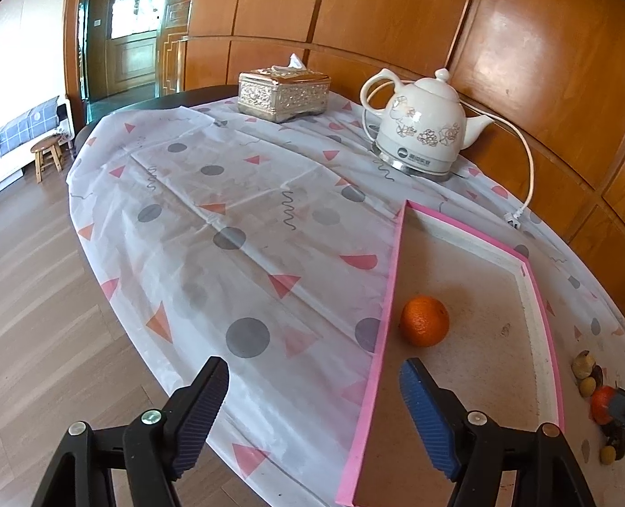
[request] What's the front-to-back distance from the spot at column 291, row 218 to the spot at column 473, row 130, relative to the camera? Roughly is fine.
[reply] around 4 in
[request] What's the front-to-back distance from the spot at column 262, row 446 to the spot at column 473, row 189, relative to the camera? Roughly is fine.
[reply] around 13 in
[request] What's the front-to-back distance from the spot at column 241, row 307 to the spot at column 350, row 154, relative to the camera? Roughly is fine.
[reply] around 9 in
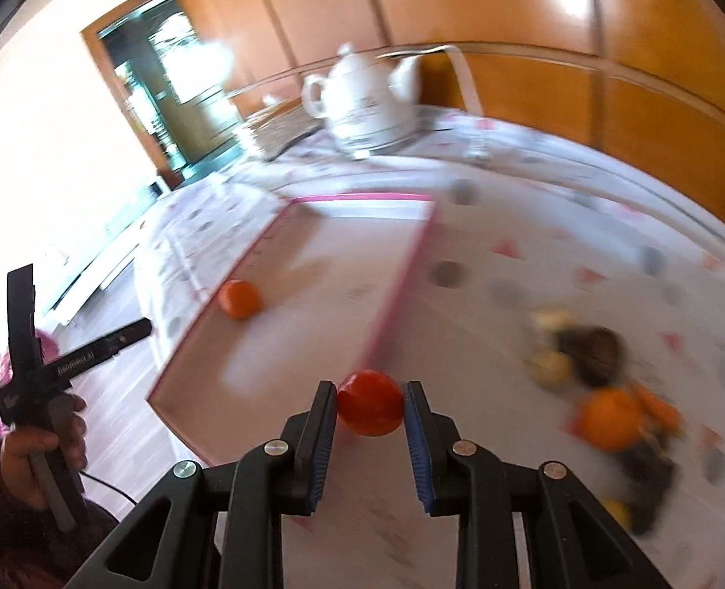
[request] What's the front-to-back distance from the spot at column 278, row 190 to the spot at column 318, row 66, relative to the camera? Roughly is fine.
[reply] around 6 in
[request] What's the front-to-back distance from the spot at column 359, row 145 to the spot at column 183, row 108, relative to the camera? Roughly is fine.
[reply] around 105 in
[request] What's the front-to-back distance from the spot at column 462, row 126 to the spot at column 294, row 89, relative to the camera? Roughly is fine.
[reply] around 13 in
